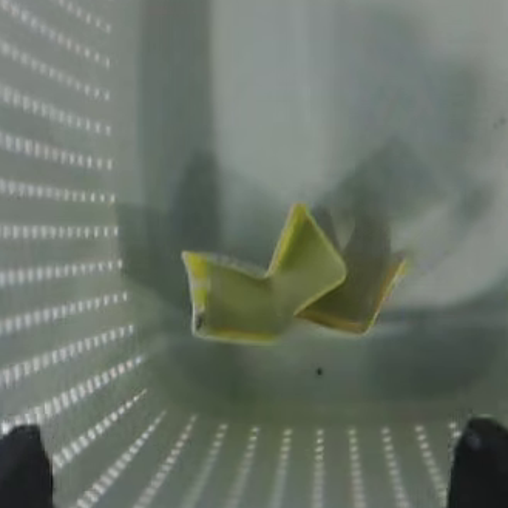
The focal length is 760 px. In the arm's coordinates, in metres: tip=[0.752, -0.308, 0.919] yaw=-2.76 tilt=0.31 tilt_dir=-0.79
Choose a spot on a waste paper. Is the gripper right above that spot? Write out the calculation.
Waste paper: pixel (281, 283)
Where the gripper would land: (280, 334)
Offset right in the image ≈ 0.001 m
Offset up in the image ≈ 0.015 m
Image right, in the arm's axes = (cos(yaw), sin(yaw)) = (cos(-2.76), sin(-2.76)) = (-0.928, -0.372)
Image up, in the arm's axes = (-sin(yaw), cos(yaw)) = (0.372, -0.928)
Move = offset right × image right + offset up × image up = 0.001 × (-0.928, -0.372) + 0.015 × (0.372, -0.928) = (0.005, -0.014) m
New position = tip + move = (0.752, -0.308) + (0.005, -0.014) = (0.757, -0.322) m
Length of the move = √(0.005² + (-0.014)²) = 0.015 m
Lined up (within 0.02 m)? 0.015 < 0.02, so yes
